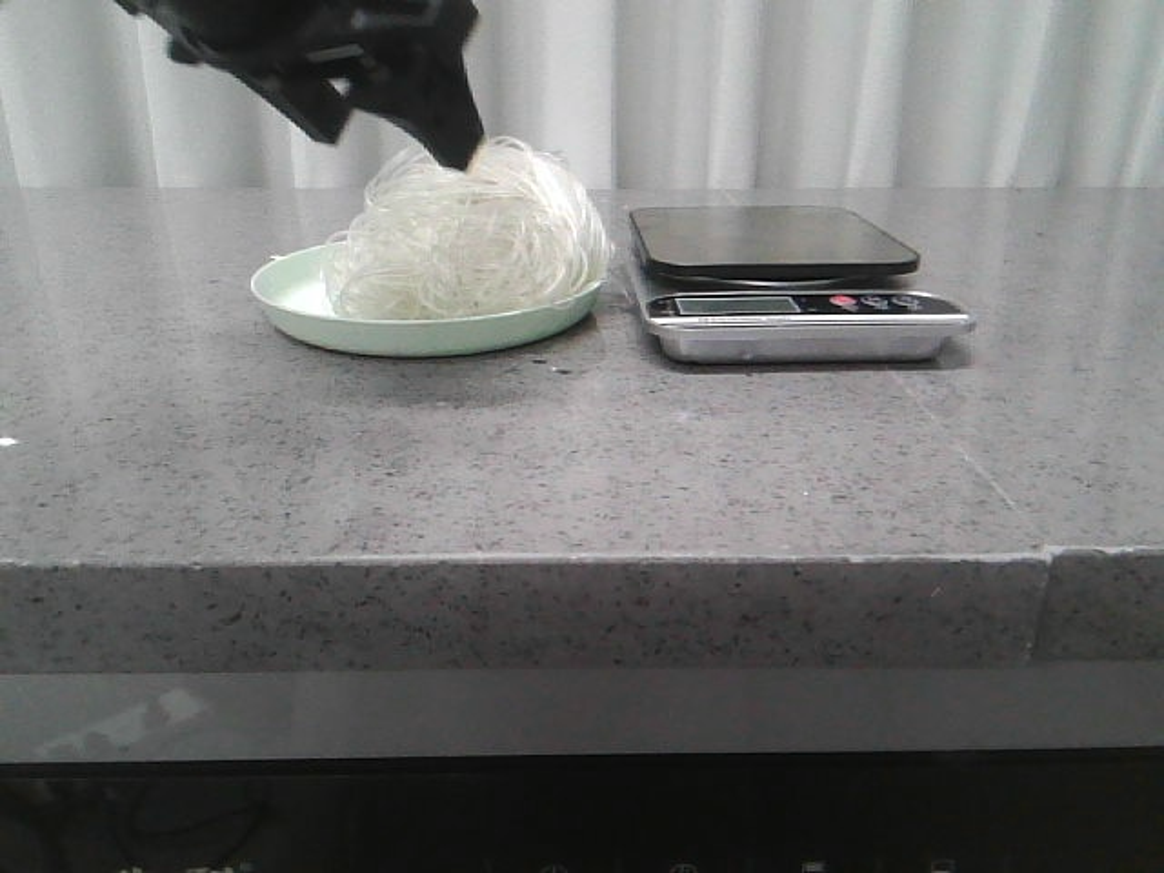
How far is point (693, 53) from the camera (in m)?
0.86
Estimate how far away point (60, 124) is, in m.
0.84
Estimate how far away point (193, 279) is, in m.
0.88
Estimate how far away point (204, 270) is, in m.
0.88
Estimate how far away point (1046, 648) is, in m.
0.28
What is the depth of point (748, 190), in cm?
85.7
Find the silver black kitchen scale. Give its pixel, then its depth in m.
(779, 284), 0.432 m
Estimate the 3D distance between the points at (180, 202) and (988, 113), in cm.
77.4
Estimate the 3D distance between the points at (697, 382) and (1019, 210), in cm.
61.3
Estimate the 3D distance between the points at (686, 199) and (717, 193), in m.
0.07
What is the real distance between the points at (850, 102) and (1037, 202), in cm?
20.4
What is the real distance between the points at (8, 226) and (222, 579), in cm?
90.2
